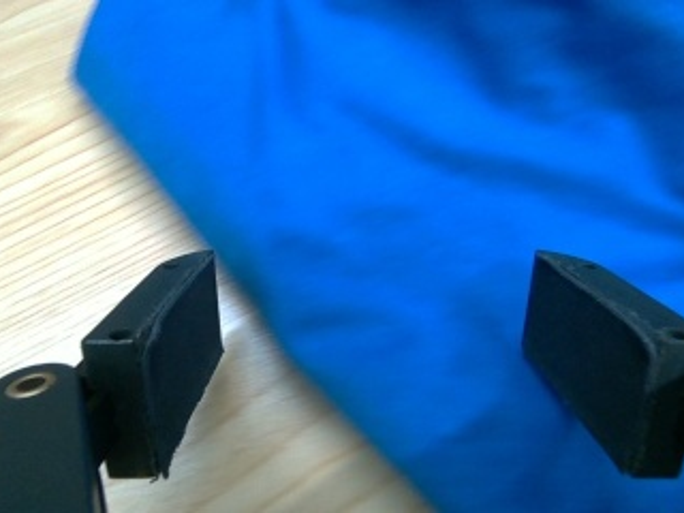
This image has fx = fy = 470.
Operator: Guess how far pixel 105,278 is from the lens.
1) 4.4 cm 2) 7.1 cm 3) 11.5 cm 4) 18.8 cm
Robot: 3
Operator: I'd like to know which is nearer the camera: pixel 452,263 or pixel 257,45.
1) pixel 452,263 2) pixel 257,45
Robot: 1
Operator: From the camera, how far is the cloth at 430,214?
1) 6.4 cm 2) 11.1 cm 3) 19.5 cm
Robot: 2
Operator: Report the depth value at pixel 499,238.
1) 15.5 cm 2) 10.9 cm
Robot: 2
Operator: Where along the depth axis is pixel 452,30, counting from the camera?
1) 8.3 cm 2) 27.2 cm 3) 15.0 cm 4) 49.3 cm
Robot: 3
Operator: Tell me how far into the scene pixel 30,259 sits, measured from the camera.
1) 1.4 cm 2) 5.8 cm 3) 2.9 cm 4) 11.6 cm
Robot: 4
